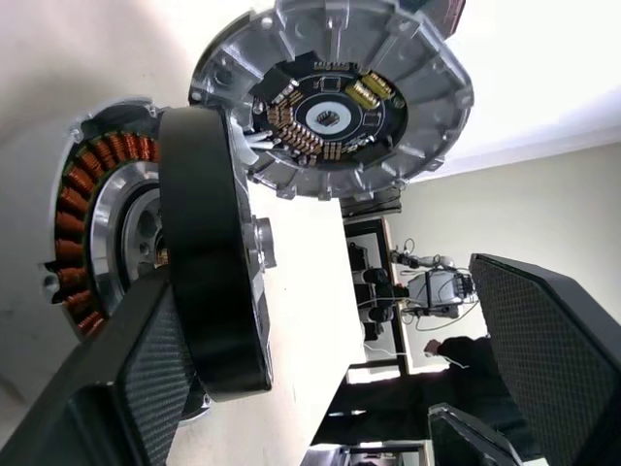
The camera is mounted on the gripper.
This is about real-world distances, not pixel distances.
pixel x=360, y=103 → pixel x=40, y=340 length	105 mm
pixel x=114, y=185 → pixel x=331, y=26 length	66 mm
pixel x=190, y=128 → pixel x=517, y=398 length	93 mm
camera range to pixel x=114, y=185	93 mm
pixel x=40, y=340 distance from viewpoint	81 mm
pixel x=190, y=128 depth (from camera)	87 mm
